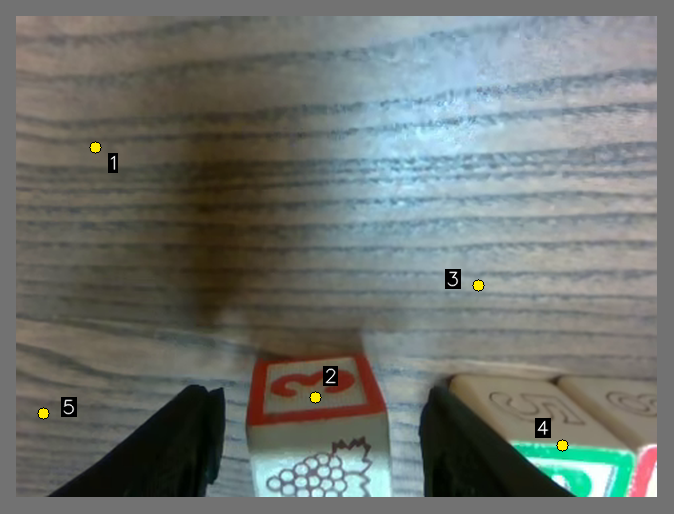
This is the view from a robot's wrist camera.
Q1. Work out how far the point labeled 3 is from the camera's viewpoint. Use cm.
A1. about 11.7 cm

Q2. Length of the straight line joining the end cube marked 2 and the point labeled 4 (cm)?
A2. about 5.3 cm

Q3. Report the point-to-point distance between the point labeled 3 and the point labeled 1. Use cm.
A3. about 10.3 cm

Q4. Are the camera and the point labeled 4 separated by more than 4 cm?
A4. yes

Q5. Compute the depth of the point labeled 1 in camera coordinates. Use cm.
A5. about 10.1 cm

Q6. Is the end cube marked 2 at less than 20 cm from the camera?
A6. yes

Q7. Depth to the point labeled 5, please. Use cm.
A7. about 11.3 cm

